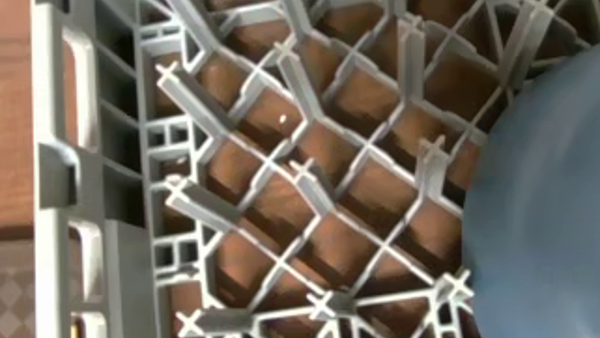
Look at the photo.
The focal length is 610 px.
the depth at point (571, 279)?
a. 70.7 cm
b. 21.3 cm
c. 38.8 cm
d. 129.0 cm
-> b.
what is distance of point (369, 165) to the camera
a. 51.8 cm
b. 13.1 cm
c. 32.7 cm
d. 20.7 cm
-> c.
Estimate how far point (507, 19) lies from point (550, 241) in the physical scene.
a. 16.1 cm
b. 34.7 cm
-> a.
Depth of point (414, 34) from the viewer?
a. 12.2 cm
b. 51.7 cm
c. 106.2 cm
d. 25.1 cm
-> d.
